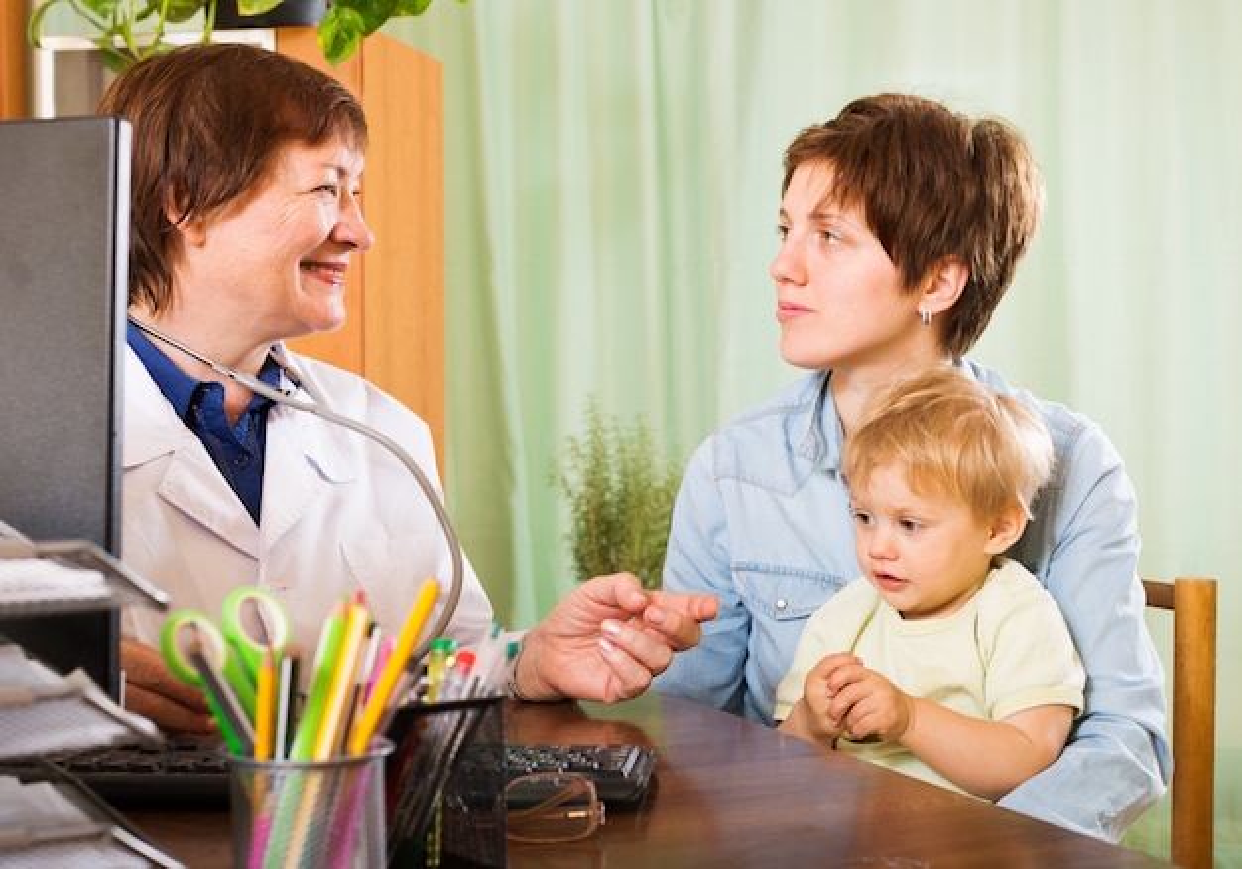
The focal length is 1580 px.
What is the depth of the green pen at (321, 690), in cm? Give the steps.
Edge pixels: (341, 602), (298, 760)
Actual span across the view ~ 6.8 cm
Span in pixels = sqrt((341 - 298)**2 + (760 - 602)**2) = 164 px
Distance = focal length * actual span / span in pixels = 1580 * 6.8 / 164 = 65.5 cm
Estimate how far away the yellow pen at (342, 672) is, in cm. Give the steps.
Edge pixels: (363, 603), (324, 761)
Actual span across the view ~ 6.7 cm
Span in pixels = sqrt((363 - 324)**2 + (761 - 603)**2) = 163 px
Distance = focal length * actual span / span in pixels = 1580 * 6.7 / 163 = 64.9 cm
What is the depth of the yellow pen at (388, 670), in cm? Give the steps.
Edge pixels: (435, 581), (352, 756)
Actual span across the view ~ 8.3 cm
Span in pixels = sqrt((435 - 352)**2 + (756 - 581)**2) = 194 px
Distance = focal length * actual span / span in pixels = 1580 * 8.3 / 194 = 67.6 cm
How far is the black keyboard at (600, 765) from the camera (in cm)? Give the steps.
Edge pixels: (462, 775), (653, 775)
Actual span across the view ~ 12.1 cm
Span in pixels = 653 - 462 = 191 px
Distance = focal length * actual span / span in pixels = 1580 * 12.1 / 191 = 100.1 cm
